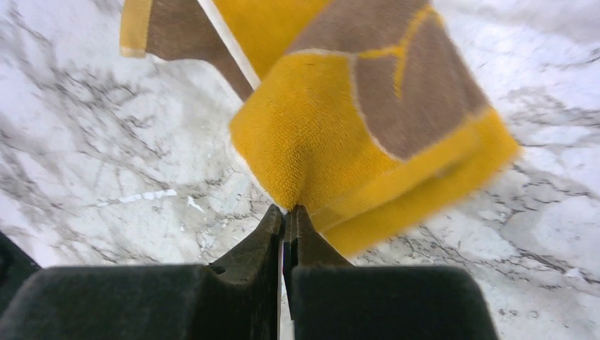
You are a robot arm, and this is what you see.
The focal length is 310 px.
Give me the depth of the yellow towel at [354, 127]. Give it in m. 0.157
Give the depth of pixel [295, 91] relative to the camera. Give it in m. 0.149
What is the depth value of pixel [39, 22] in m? 0.266
